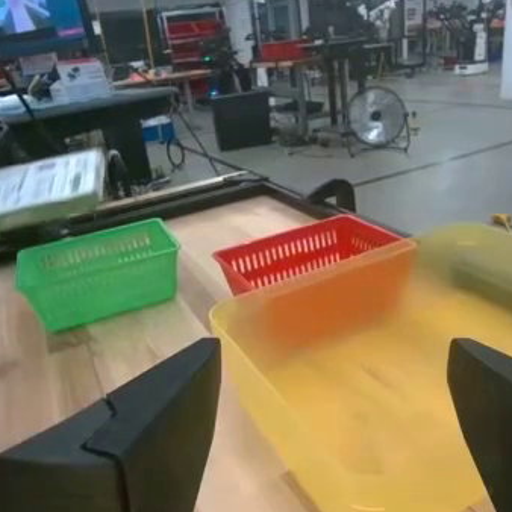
Up or down: which image direction moves the gripper away from the yellow plastic bin seen at x=343, y=391?
Answer: up
would sliding the yellow plastic bin seen at x=343, y=391 to the right take it further from the gripper? True or false?
Answer: True.
When the green basket seen at x=91, y=276 is moved to the red basket seen at x=265, y=261, does it go right or left in the photo?
Answer: right
Picture-wise, does getting the yellow plastic bin seen at x=343, y=391 to the red basket seen at x=265, y=261 require moving it down or up?
Answer: up
vertically in the picture, does the green basket seen at x=91, y=276 go down or up to reach the yellow plastic bin seen at x=343, y=391?
Answer: down
Determine whether a 180 millimetres forward translation of the gripper leaves the fingertips short of the point level with the red basket seen at x=265, y=261. True or false?
Answer: True.
